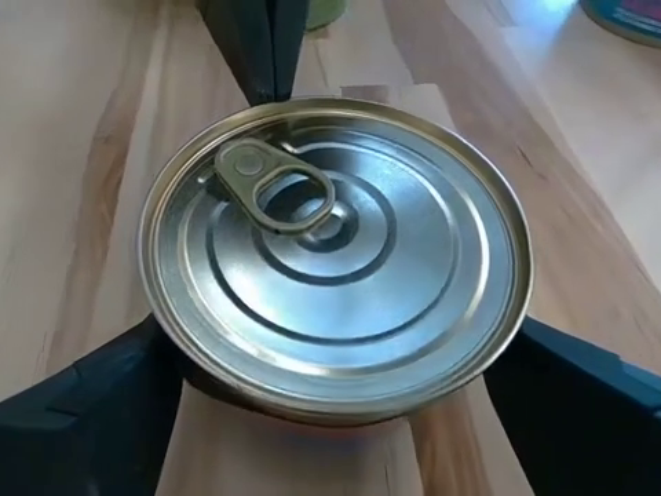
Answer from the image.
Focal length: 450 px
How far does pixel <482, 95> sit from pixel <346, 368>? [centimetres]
16.5 centimetres
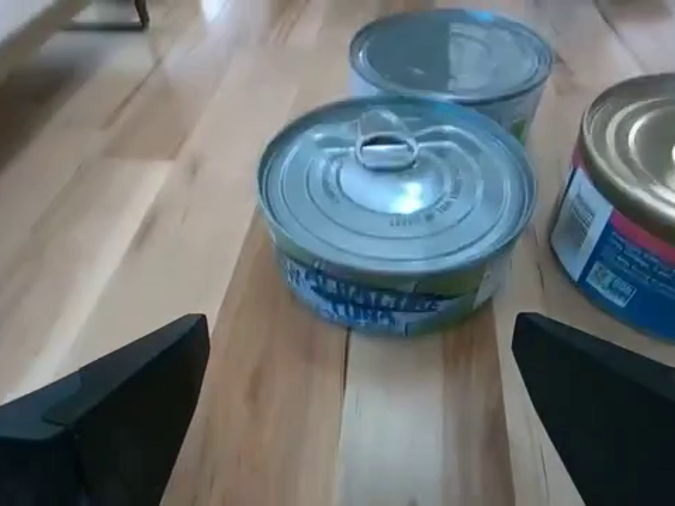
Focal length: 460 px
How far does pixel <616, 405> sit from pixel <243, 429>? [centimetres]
8.9 centimetres
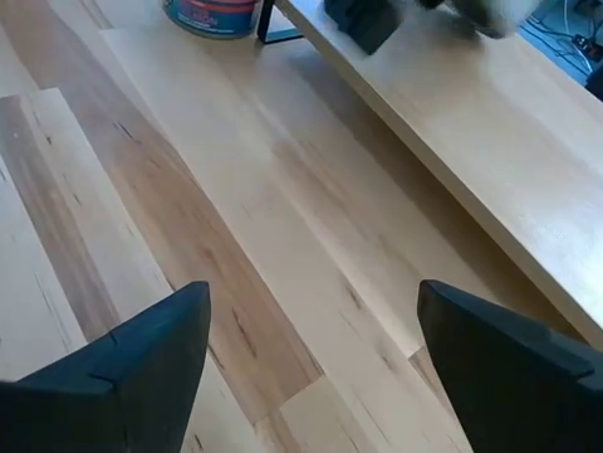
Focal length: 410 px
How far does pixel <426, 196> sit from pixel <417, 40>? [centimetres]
12.1 centimetres
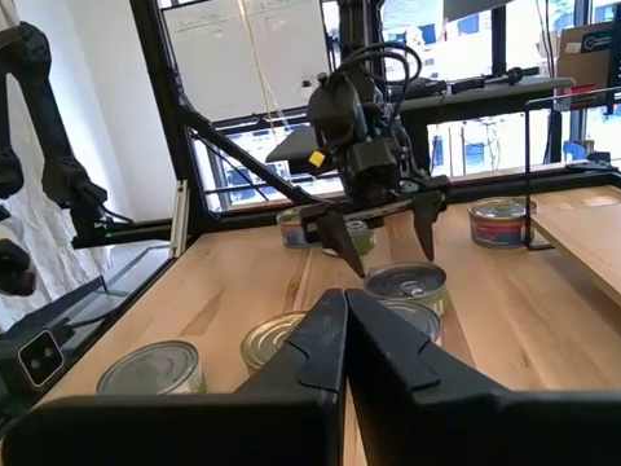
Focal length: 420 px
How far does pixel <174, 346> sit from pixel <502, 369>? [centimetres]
27.3 centimetres
